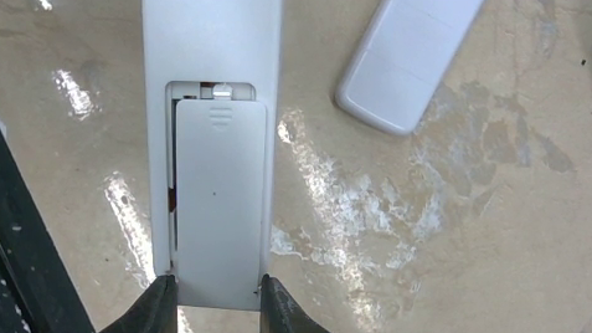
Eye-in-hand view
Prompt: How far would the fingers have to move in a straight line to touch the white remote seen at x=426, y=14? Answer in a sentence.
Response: The white remote seen at x=426, y=14 is 23.2 cm away.

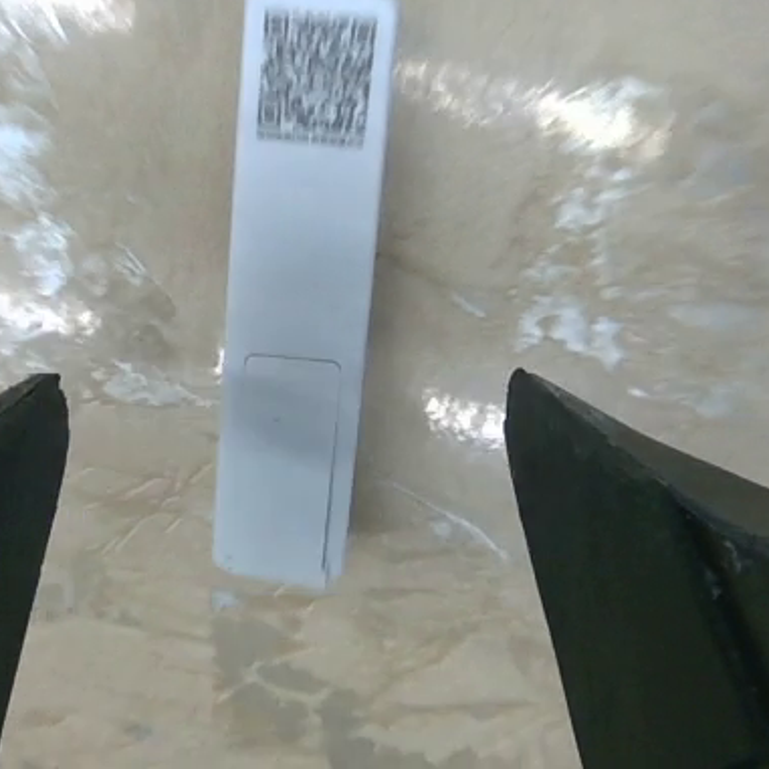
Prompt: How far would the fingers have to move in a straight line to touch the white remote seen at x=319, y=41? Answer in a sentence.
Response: The white remote seen at x=319, y=41 is 7.4 cm away.

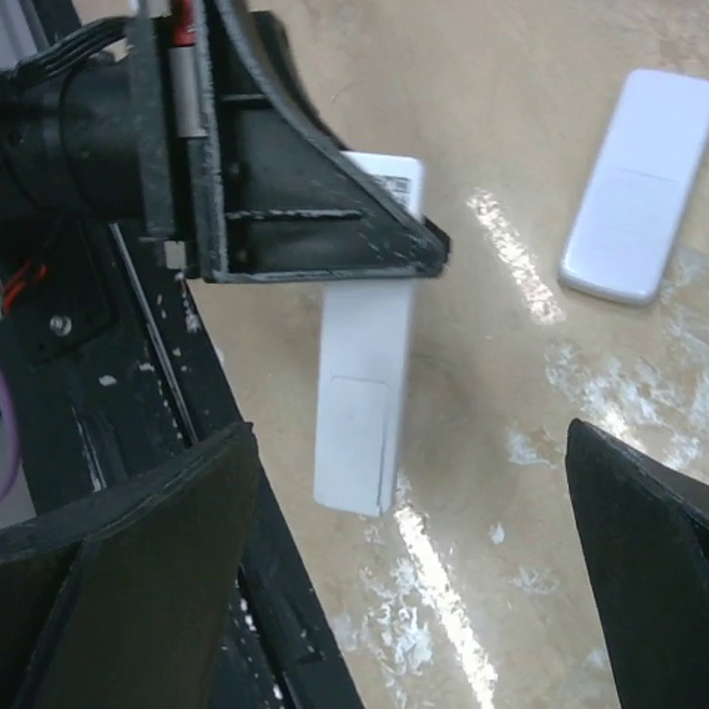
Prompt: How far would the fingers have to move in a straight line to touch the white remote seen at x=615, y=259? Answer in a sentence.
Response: The white remote seen at x=615, y=259 is 20.7 cm away.

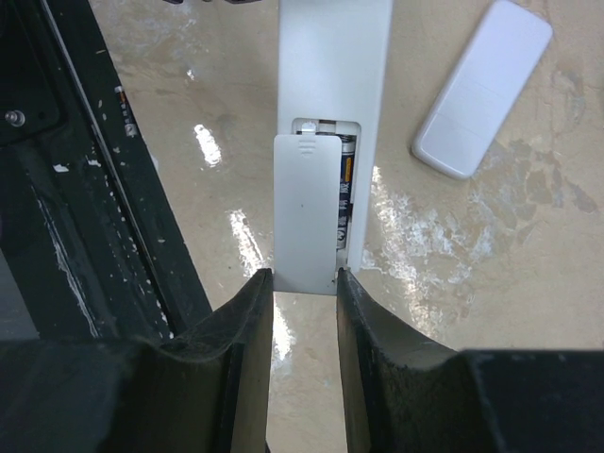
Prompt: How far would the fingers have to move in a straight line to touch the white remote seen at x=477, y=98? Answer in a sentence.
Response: The white remote seen at x=477, y=98 is 22.3 cm away.

